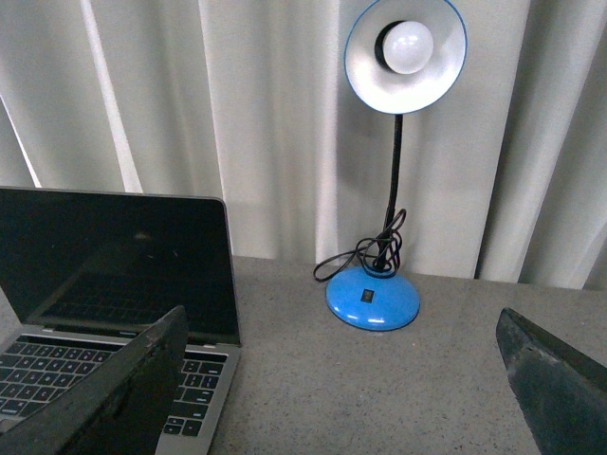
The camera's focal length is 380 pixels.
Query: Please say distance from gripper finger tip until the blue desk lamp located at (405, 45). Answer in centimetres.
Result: Around 34.5 centimetres
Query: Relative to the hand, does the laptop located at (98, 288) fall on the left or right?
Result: Left
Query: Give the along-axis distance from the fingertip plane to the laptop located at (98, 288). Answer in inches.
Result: Around 11.0 inches
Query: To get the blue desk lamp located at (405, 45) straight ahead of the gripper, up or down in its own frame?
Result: Up
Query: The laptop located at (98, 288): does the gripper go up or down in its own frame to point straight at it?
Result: Down
